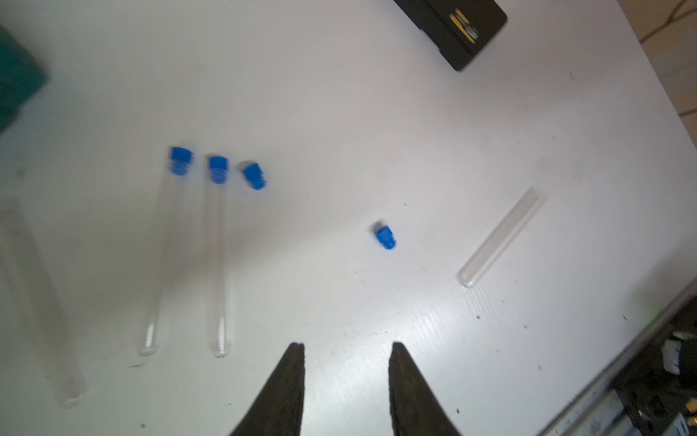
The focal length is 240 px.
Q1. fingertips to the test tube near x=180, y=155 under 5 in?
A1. No.

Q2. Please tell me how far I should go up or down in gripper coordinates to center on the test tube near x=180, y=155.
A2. Up 1.5 in.

